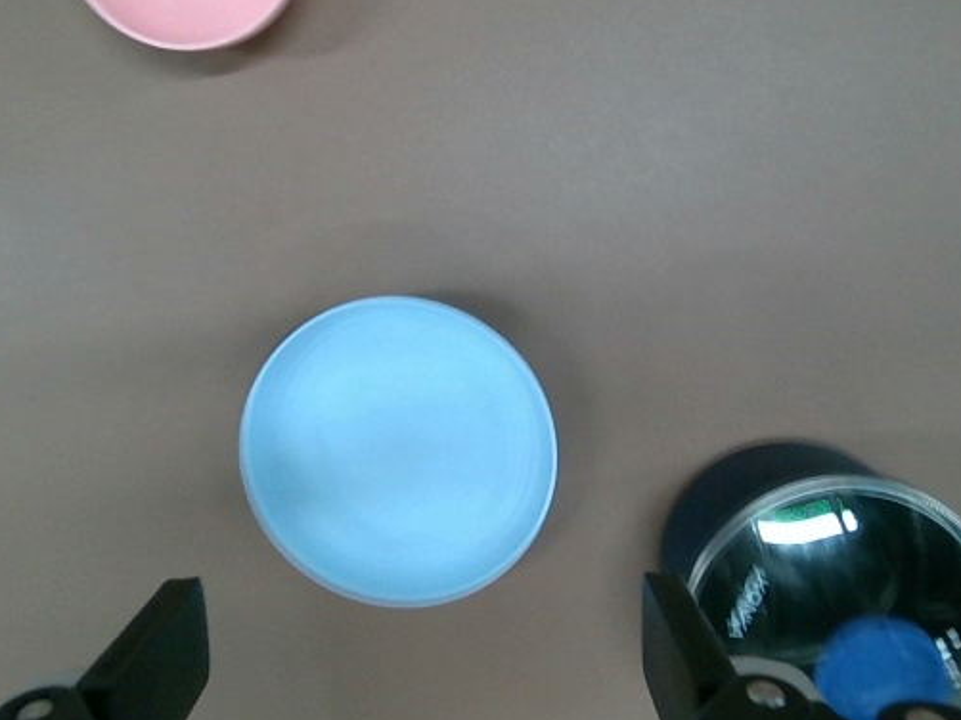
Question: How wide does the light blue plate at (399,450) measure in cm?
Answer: 20.0 centimeters

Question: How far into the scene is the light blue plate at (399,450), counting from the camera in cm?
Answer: 49.0 centimeters

